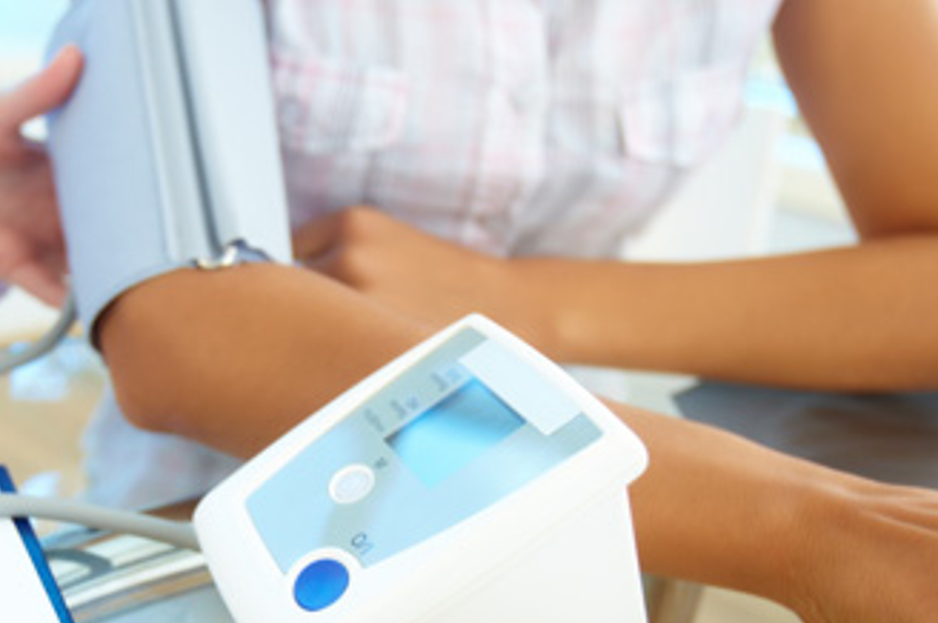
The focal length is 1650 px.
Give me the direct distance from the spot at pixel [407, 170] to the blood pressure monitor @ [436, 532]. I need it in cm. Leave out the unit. 44.7
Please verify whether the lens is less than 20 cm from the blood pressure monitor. No
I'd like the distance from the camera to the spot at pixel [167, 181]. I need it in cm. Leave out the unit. 61.2
